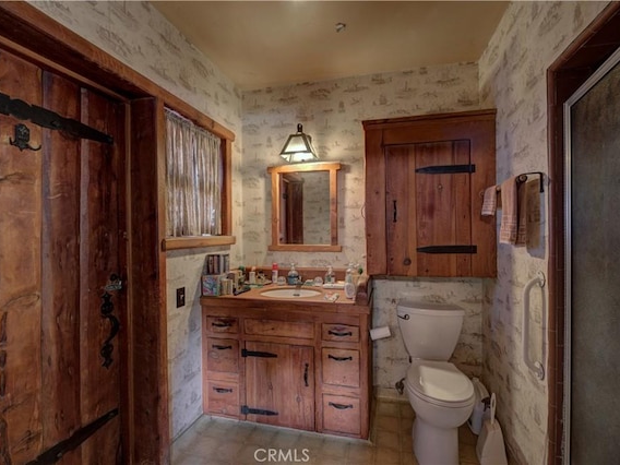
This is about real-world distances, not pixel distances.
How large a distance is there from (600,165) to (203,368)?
2.53 metres

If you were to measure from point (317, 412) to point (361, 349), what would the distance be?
0.54m

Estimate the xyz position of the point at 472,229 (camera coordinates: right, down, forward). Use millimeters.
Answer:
(1127, -19, 1861)

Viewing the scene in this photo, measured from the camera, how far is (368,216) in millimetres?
2024

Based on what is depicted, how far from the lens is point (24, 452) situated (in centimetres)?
128

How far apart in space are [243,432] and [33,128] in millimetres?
2121

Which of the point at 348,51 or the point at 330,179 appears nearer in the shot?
the point at 348,51

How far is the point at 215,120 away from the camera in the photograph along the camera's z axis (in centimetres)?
230

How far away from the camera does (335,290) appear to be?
2.21 m

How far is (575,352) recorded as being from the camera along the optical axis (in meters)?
1.14

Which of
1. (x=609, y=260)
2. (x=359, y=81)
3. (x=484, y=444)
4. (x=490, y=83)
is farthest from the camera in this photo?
(x=359, y=81)

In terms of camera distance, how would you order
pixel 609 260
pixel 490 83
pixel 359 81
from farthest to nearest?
pixel 359 81 > pixel 490 83 > pixel 609 260

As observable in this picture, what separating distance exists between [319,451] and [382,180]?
185 centimetres

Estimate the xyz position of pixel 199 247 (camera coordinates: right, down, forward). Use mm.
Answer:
(-813, 109, 2106)

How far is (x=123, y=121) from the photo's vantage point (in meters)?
1.71

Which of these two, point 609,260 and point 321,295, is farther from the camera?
point 321,295

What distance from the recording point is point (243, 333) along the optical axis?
201cm

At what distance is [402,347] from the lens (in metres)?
2.28

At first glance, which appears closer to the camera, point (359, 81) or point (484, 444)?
point (484, 444)

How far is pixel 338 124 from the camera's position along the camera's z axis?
2434mm

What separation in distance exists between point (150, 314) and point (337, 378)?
1.24m

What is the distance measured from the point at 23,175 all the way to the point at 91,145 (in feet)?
1.18

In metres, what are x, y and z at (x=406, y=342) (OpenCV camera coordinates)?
(0.72, 0.81, 2.02)
